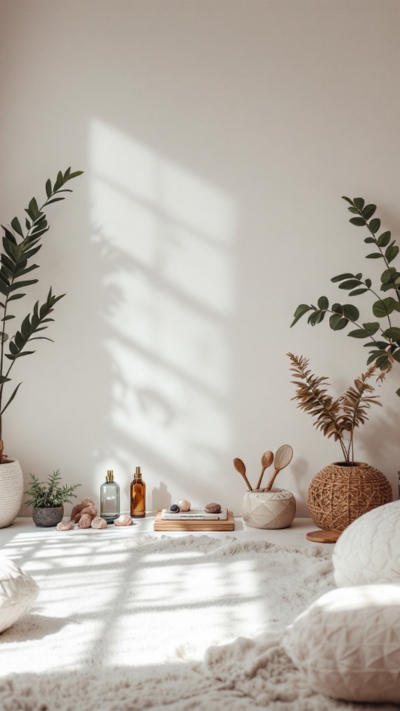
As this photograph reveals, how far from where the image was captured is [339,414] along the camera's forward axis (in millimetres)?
2709

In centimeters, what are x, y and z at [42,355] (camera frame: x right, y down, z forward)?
(-68, 0, 278)

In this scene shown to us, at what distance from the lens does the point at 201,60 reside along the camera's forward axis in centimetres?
277

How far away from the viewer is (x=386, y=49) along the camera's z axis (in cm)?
273

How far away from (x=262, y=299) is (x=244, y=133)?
0.72 m

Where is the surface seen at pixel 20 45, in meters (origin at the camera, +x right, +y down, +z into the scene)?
(-0.78, -1.35, 2.80)

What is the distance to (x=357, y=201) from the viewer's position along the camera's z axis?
2559 mm

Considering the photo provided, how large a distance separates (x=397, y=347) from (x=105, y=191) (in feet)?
4.57

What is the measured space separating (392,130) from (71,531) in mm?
2110

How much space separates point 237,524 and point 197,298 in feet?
3.13

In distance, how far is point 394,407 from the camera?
8.87 ft

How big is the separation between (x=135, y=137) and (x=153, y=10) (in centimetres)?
56

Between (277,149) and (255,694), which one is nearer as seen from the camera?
(255,694)

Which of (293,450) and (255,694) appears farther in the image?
(293,450)

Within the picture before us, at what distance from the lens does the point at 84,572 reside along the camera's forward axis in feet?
6.39

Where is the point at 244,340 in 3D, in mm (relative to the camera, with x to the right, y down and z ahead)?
(191, -64, 2732)

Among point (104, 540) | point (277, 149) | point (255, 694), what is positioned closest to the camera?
point (255, 694)

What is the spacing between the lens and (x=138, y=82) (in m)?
2.79

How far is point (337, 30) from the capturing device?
275cm

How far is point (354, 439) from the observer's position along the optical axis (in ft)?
8.91

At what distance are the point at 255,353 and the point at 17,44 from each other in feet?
5.59

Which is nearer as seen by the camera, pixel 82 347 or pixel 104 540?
pixel 104 540

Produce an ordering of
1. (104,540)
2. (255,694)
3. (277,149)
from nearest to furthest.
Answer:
(255,694) → (104,540) → (277,149)
